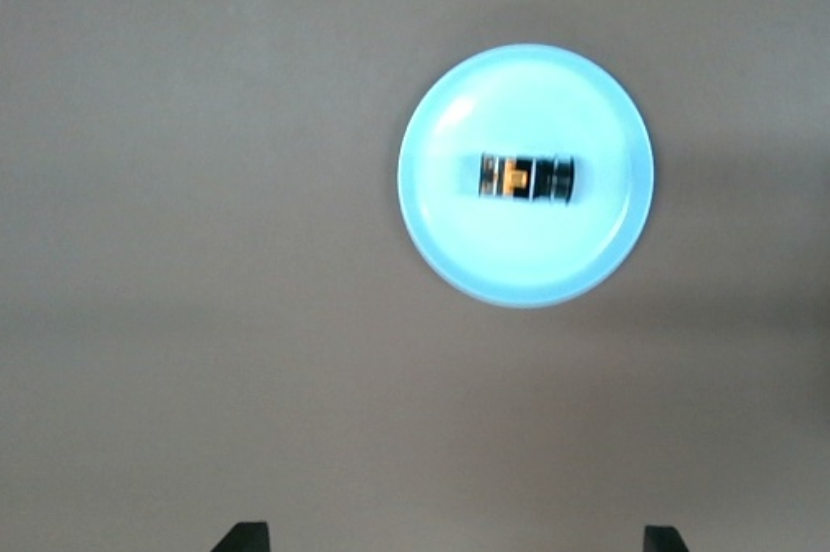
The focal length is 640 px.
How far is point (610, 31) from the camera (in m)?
0.444
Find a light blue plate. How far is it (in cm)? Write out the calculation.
Location: (518, 100)
Opposite edges: (526, 44), (526, 306)
Apparent size = 306 - 44 = 262 px
True size: about 18.8 cm
Depth = focal length * true size / apparent size = 640 * 18.8 / 262 = 45.9 cm
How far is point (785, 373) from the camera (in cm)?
51.4
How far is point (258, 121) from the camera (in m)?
0.471
